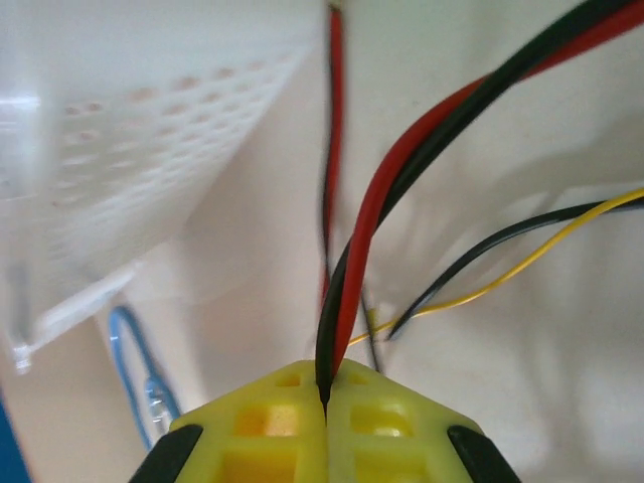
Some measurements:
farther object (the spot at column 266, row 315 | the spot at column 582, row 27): spot at column 266, row 315
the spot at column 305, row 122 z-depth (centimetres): 16
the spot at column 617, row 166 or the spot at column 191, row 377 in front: spot at column 617, row 166
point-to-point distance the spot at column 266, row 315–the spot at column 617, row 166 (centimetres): 18
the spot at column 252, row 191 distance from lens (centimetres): 21
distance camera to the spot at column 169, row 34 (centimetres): 8
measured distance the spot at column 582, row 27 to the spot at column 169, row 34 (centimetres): 8
